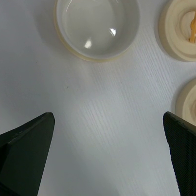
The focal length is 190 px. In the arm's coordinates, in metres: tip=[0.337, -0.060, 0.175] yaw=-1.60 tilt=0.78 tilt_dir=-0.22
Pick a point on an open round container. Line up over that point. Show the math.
Open round container: pixel (96, 19)
Going straight down, the gripper lands at: (89, 94)
Offset right in the picture ~ 0.011 m
Offset up in the picture ~ 0.112 m
Picture right, in the arm's axes = (cos(yaw), sin(yaw)) = (cos(-1.60), sin(-1.60)) = (-0.029, -1.000)
Picture up, in the arm's axes = (-sin(yaw), cos(yaw)) = (1.000, -0.029)
Move = offset right * picture right + offset up * picture up = 0.011 * (-0.029, -1.000) + 0.112 * (1.000, -0.029) = (0.112, -0.014) m
Goal = tip + move = (0.337, -0.060) + (0.112, -0.014) = (0.449, -0.074) m
Distance to move = sqrt(0.112**2 + (-0.014)**2) = 0.113 m
Lined up before moving (within 0.02 m)? 0.113 >= 0.02, so no
